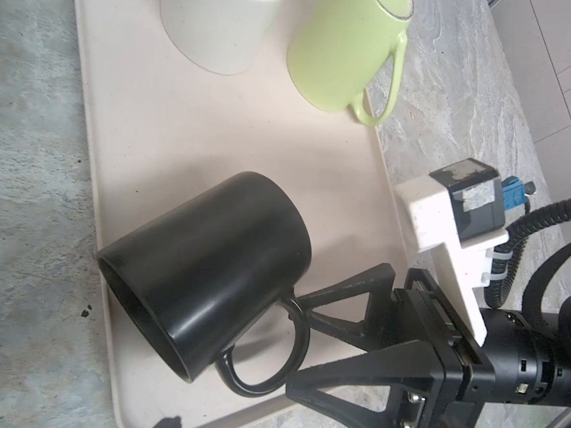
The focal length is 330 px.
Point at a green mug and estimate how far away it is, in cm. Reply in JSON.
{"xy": [352, 34], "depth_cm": 27.5}
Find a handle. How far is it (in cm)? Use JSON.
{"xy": [362, 115], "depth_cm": 35.2}
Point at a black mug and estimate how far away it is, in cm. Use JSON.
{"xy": [196, 274], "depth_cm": 16.2}
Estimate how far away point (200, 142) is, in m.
0.26
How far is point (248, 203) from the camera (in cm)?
19.1
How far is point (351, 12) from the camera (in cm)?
26.7
